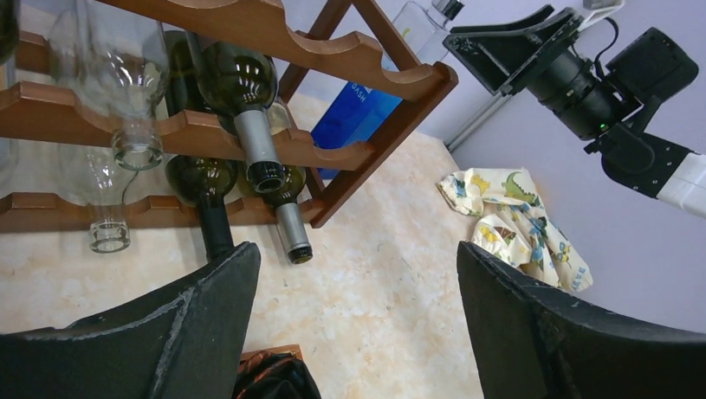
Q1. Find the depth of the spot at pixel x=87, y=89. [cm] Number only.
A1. 25.4

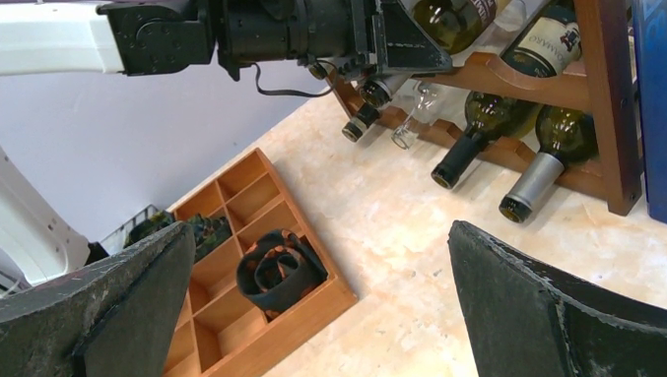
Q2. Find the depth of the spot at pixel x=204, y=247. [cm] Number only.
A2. 58.4

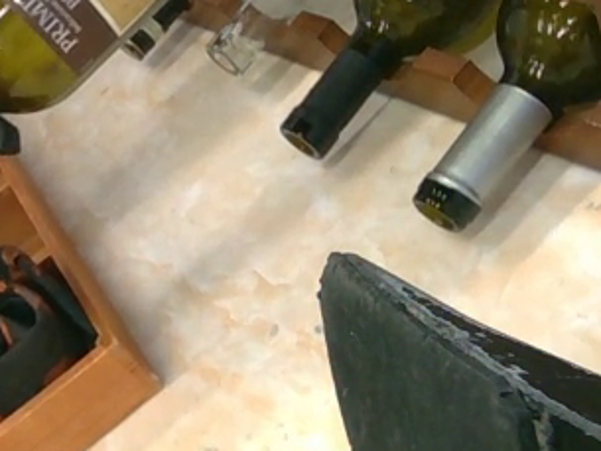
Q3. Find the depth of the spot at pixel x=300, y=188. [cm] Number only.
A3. 50.4

